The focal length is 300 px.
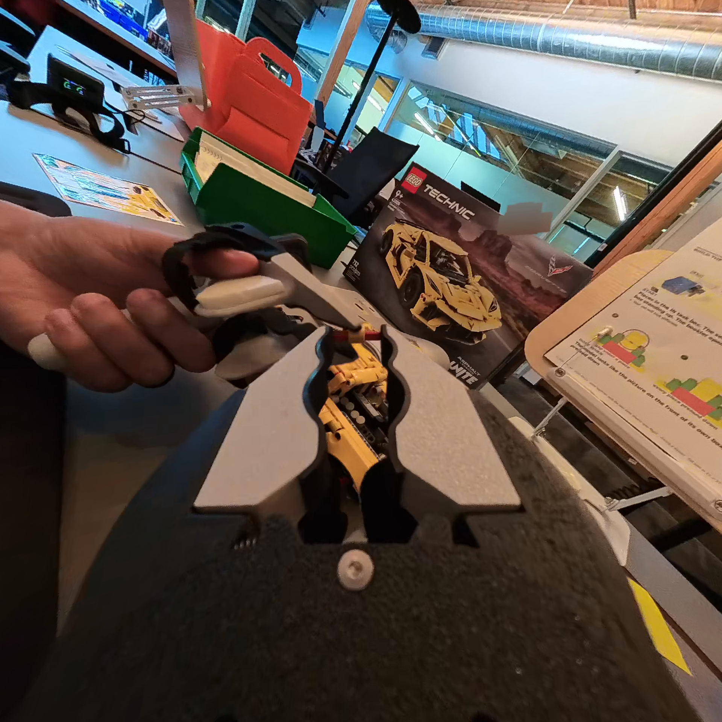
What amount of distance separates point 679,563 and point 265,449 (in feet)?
10.63

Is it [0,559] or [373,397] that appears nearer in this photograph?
[0,559]

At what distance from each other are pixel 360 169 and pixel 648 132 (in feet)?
11.27

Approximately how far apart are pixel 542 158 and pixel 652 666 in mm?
5454

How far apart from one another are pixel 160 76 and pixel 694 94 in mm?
4363

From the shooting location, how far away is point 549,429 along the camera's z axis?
285.2 cm

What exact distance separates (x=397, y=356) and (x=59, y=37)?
5.722 feet

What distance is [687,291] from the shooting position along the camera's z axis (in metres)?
0.39

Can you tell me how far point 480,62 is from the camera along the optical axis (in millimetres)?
4122

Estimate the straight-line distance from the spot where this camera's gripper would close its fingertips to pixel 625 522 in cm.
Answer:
59.8

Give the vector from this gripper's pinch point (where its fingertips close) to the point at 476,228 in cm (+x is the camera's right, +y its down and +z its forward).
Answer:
(20.0, -21.3, 37.1)

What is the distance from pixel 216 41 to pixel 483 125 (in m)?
5.18

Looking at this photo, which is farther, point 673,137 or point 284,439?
point 673,137

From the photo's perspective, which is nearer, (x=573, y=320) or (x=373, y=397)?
(x=373, y=397)

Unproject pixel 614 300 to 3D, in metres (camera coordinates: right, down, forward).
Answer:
(0.351, -0.084, 0.420)

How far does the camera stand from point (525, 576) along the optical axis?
0.05 m

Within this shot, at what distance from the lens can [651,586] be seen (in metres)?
0.38

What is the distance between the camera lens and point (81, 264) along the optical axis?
0.17m

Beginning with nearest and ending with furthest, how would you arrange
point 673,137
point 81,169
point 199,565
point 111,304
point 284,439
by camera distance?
1. point 199,565
2. point 284,439
3. point 111,304
4. point 81,169
5. point 673,137

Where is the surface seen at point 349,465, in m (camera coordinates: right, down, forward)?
(-0.008, 0.073, 0.212)

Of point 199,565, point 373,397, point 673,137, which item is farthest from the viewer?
point 673,137

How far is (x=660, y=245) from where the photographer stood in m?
2.88

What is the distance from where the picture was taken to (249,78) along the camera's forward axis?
810mm

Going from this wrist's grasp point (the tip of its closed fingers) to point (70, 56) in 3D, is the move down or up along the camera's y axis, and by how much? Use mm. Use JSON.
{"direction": "up", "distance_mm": 881}

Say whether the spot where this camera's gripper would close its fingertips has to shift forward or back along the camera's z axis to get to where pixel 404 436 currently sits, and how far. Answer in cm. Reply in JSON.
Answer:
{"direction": "back", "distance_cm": 7.4}

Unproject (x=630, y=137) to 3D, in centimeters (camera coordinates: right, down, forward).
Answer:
(269.5, -223.9, 303.4)

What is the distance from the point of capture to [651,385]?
36.9 cm
